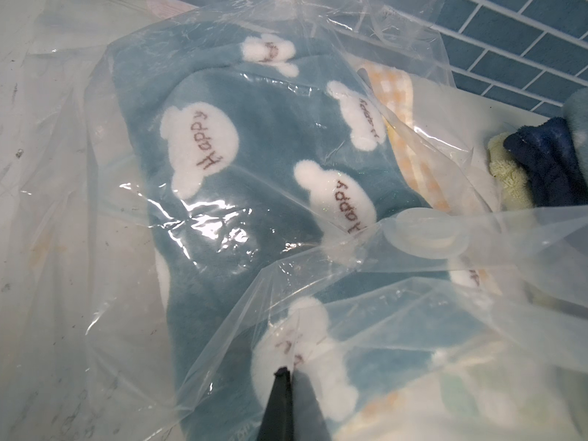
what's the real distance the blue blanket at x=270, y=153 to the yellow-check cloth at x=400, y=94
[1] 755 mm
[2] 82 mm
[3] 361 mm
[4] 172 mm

[4]

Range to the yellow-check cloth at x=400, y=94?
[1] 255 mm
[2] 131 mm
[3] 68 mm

[1]

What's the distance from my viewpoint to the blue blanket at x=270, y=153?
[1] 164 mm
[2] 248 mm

[1]

